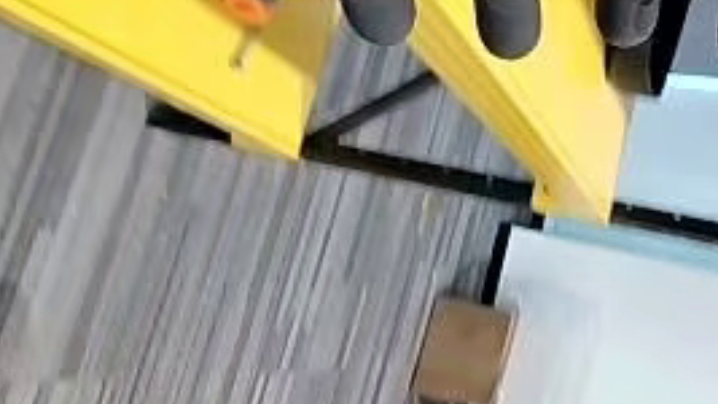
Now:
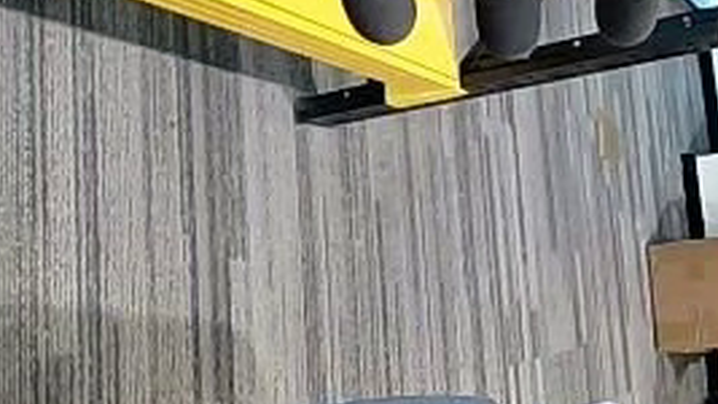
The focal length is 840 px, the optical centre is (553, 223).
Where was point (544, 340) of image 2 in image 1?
[304, 357]
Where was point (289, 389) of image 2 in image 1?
[48, 350]
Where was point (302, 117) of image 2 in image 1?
[153, 122]
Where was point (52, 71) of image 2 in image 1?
out of view
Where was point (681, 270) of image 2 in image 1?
[458, 328]
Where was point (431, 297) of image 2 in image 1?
[214, 299]
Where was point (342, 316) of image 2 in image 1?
[126, 298]
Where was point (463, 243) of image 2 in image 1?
[261, 259]
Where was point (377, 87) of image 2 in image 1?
[223, 132]
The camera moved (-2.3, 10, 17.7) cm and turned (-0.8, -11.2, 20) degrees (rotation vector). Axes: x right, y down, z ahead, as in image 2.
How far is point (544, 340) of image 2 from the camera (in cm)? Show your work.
Match in image 1: (304, 357)
Lens distortion: small
Corrected for the turn = (304, 357) rotated by (0.8, 11.2, -20) degrees = (528, 388)
Parallax in y = 388 - 340 = 48 px
Pixels from centre = 388 - 223 = 165 px
Depth = (focal length · move down - pixels from centre · move ahead) / parallax = (840 · 10 - 165 · 17.7) / 48 = (8400 - 2920.5) / 48 = 5479.5 / 48 = 114.2 cm
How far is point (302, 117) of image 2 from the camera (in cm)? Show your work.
Match in image 1: (153, 122)
Lens distortion: small
Corrected for the turn = (153, 122) rotated by (0.8, 11.2, -20) degrees = (325, 224)
Parallax in y = 224 - 117 = 107 px
Pixels from centre = 224 - 223 = 1 px
Depth = (focal length · move down - pixels from centre · move ahead) / parallax = (840 · 10 - 1 · 17.7) / 107 = (8400 - 17.7) / 107 = 8382.3 / 107 = 78.3 cm
